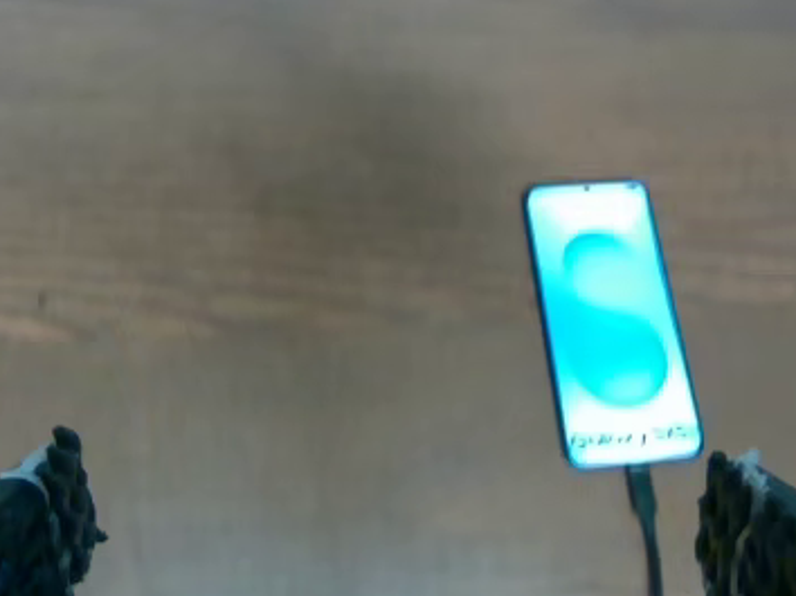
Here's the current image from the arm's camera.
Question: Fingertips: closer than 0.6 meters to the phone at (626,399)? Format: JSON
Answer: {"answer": true}

